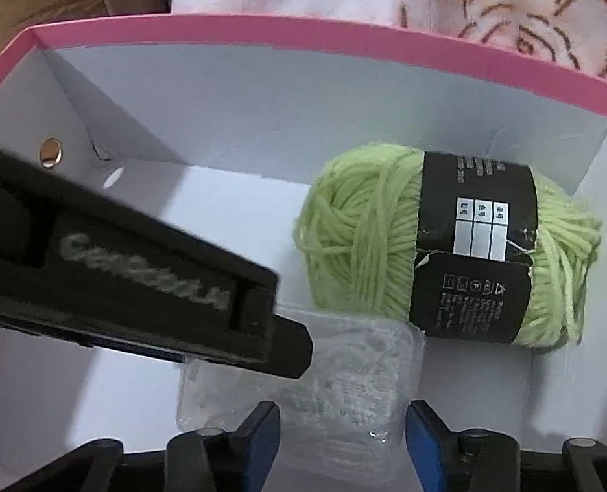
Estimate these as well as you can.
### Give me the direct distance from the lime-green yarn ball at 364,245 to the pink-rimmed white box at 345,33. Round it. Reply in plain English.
The estimated distance from the pink-rimmed white box at 345,33 to the lime-green yarn ball at 364,245 is 0.09 m.

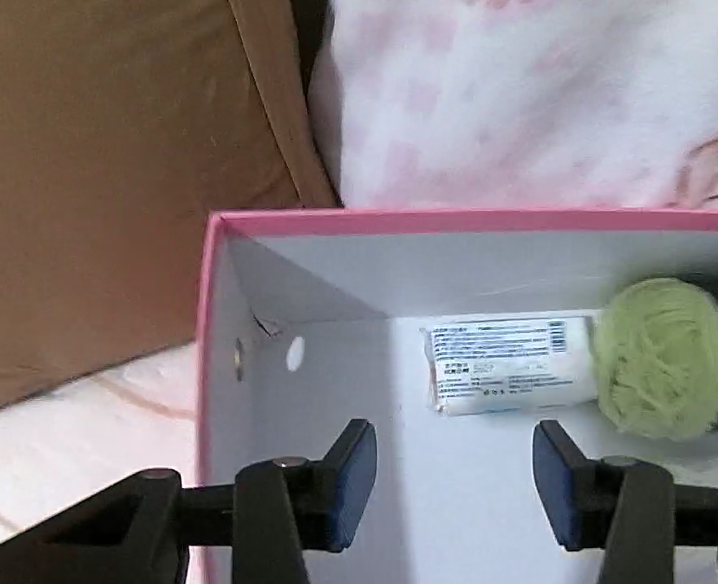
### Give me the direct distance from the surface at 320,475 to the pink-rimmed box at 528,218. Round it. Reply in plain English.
The estimated distance from the pink-rimmed box at 528,218 to the surface at 320,475 is 0.13 m.

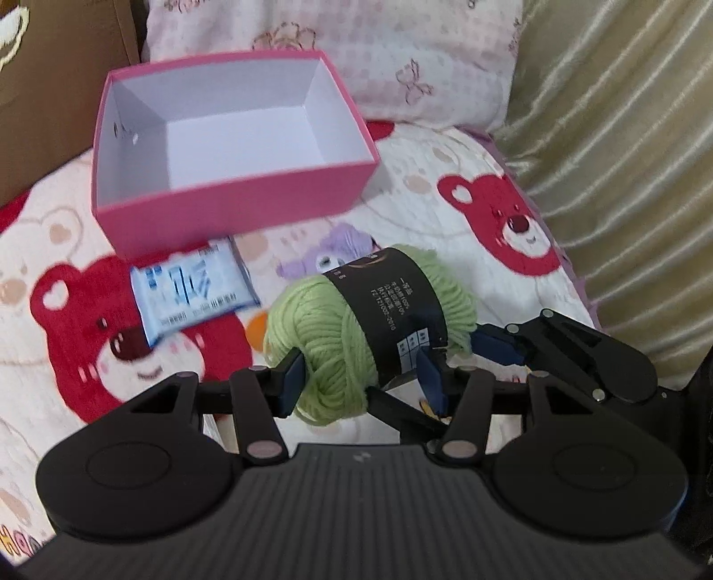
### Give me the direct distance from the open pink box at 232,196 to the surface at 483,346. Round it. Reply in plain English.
The estimated distance from the surface at 483,346 to the open pink box at 232,196 is 0.24 m.

